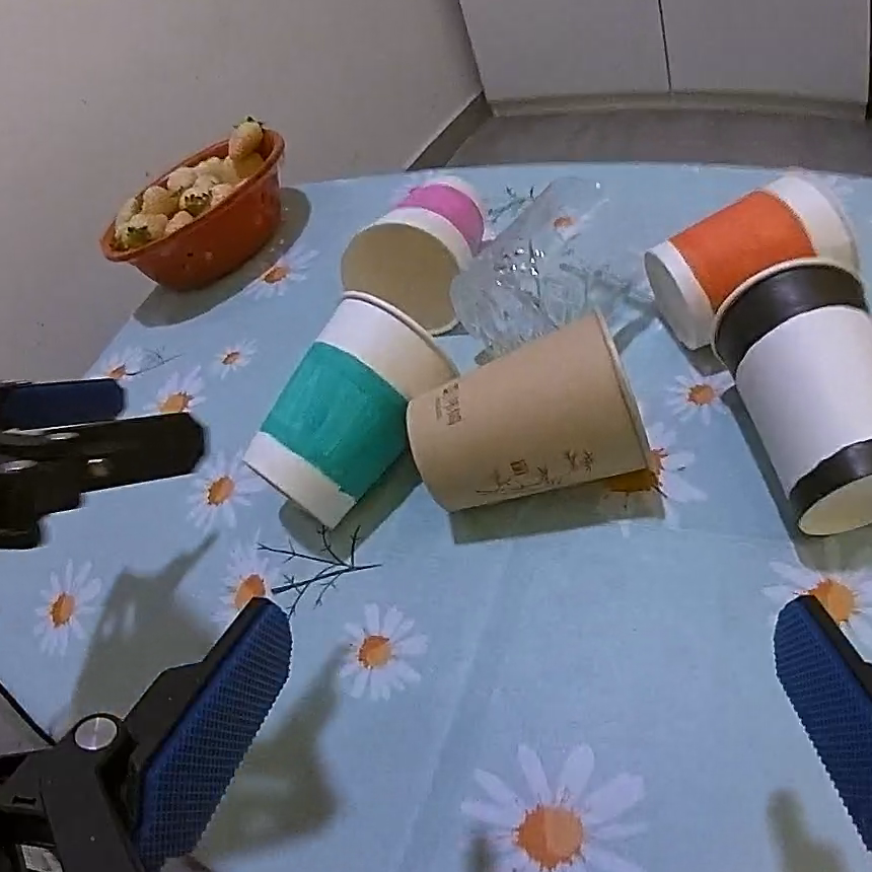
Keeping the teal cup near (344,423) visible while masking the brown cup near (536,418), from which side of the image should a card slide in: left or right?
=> right
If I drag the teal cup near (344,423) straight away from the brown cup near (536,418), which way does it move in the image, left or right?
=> left
